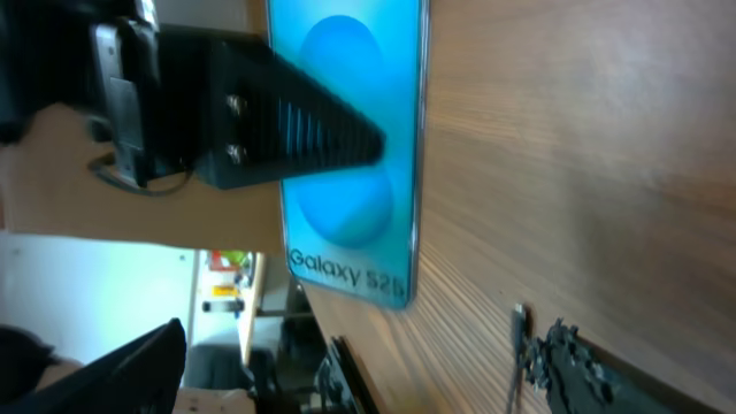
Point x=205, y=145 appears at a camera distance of 16.3 cm.
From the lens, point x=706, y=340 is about 17.8 cm away.
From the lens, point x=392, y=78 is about 13.4 cm away.
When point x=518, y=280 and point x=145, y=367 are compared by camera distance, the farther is point x=518, y=280.
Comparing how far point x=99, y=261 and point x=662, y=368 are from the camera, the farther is point x=99, y=261.
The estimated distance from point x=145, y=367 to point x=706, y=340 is 23.5 cm.
